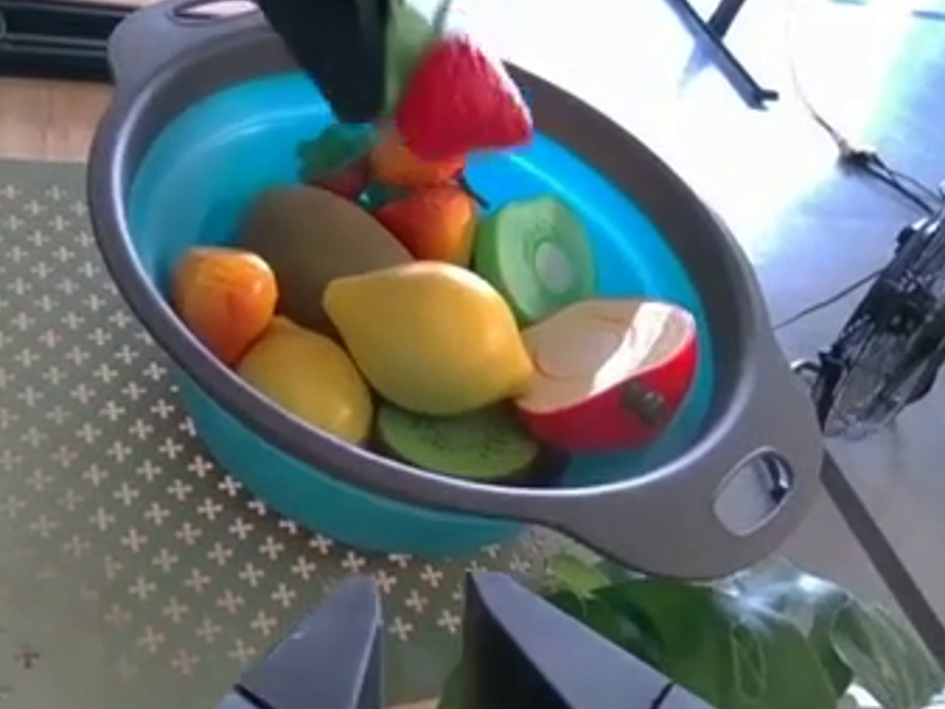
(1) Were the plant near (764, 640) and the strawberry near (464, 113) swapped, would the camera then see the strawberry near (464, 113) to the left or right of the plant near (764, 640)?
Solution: right
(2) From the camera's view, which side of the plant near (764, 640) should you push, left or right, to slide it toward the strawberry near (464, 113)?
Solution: right
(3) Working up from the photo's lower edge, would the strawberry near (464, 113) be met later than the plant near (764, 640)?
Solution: yes
